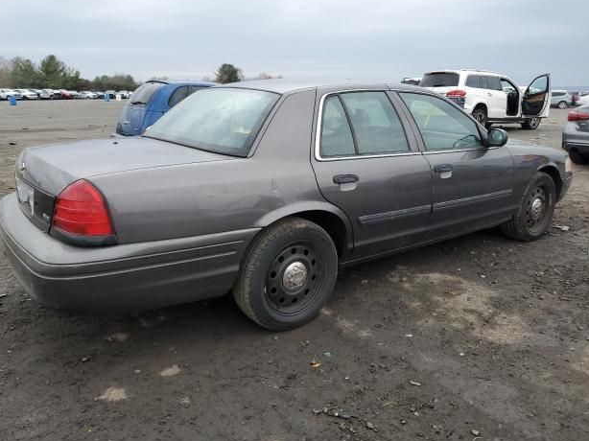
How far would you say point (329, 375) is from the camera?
9.18 ft

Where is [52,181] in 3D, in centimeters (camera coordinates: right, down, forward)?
(-129, -21, 270)

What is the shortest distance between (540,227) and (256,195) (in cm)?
350

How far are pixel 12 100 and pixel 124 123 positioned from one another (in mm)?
37272

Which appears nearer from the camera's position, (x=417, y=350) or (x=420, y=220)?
(x=417, y=350)

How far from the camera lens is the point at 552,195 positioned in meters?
5.11

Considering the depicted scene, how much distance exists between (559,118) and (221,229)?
2619cm

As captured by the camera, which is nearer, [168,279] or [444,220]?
[168,279]

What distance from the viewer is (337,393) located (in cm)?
264

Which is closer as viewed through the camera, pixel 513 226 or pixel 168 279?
pixel 168 279

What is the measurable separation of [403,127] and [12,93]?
70129mm

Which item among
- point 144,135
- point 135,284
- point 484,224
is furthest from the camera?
point 484,224

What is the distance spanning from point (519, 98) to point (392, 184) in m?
14.1

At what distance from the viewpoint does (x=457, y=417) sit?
246 cm

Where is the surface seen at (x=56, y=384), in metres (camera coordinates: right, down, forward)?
(-1.26, 0.87, 2.68)

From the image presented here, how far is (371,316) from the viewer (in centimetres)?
348

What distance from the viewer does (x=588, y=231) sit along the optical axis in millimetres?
5413

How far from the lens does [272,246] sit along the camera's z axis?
3.00 m

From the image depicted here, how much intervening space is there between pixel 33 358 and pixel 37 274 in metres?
0.70

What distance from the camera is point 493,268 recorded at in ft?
14.3

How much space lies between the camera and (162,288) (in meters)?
2.69

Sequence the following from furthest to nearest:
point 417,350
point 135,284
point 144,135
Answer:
point 144,135 > point 417,350 > point 135,284

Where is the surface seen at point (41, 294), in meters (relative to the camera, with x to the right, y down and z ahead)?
(-1.27, 0.37, 2.54)
